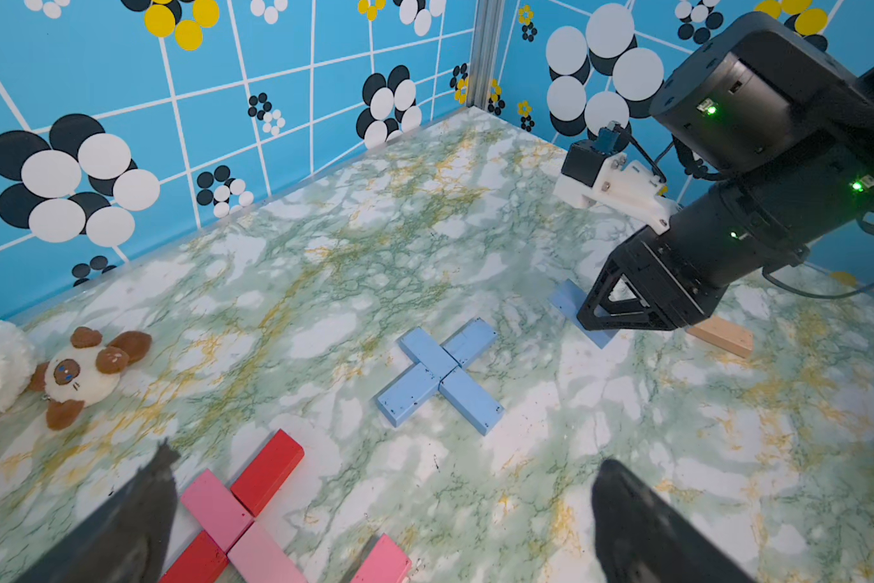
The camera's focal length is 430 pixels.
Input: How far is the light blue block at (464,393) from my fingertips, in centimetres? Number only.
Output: 35.6
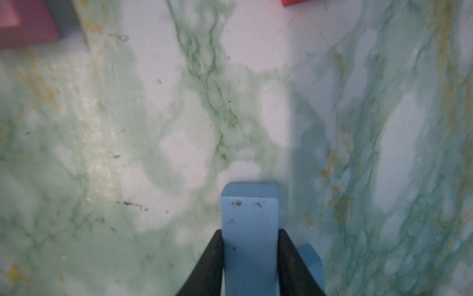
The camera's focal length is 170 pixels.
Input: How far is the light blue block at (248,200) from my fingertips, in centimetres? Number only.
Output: 3.1
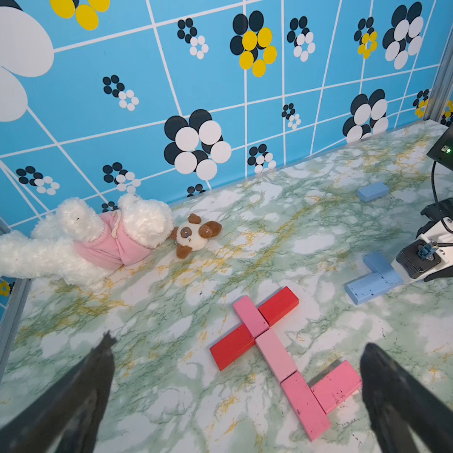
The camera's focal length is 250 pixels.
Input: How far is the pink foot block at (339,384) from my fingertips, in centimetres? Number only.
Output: 30.1
